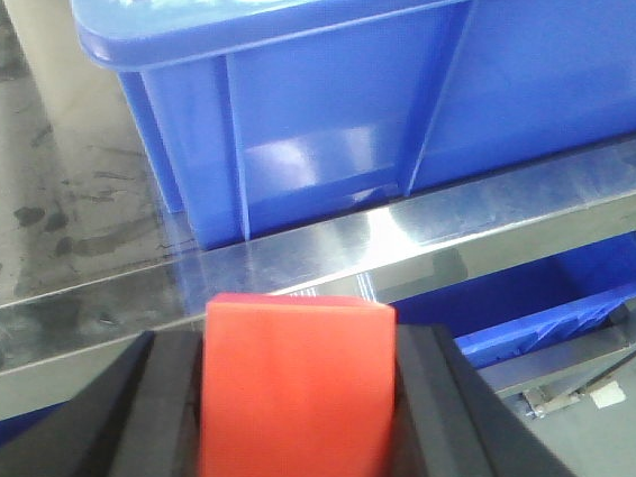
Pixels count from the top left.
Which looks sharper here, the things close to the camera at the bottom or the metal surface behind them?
The metal surface behind looks sharper, while the dark shapes close to the camera are blurry.

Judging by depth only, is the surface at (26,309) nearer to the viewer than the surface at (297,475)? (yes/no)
no

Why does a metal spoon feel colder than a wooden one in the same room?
Metal conducts heat away from your hand faster than wood does, so it feels colder even at the same temperature.

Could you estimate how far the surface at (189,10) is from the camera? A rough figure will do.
7 inches

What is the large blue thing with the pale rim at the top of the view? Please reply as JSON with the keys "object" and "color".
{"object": "plastic bin", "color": "blue"}

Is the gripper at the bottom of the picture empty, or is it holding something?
It appears to be holding a red object between its dark fingers.

